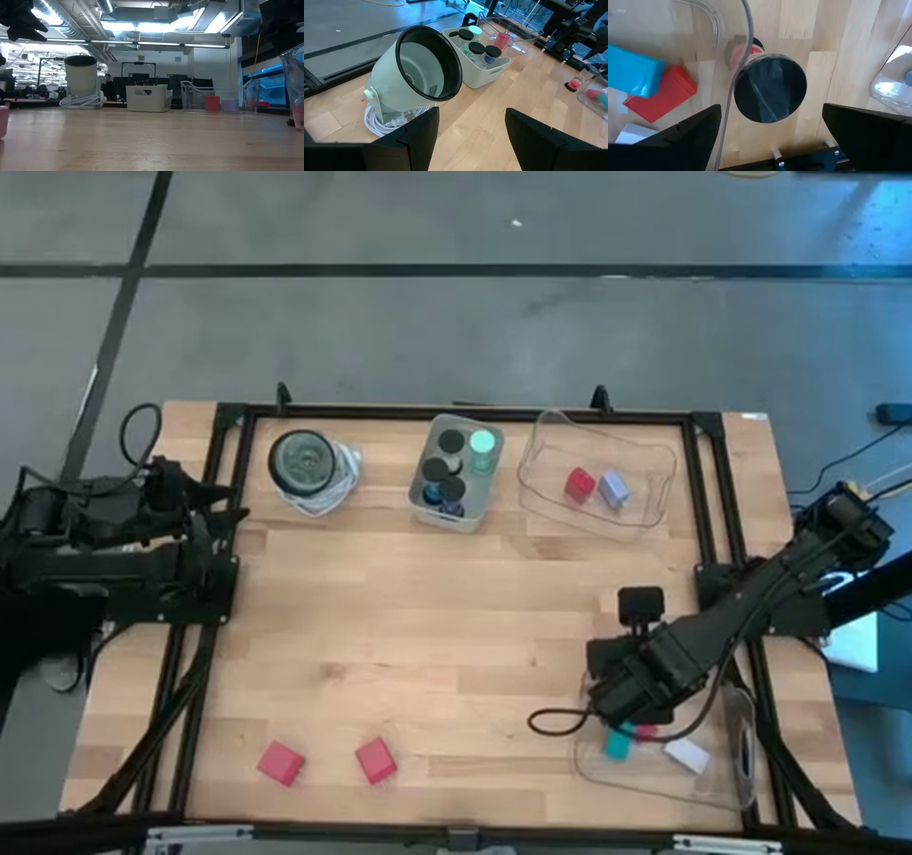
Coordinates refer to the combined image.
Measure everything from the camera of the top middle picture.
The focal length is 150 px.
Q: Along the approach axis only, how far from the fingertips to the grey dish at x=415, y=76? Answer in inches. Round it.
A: Around 7 in
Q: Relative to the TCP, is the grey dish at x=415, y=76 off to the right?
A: No
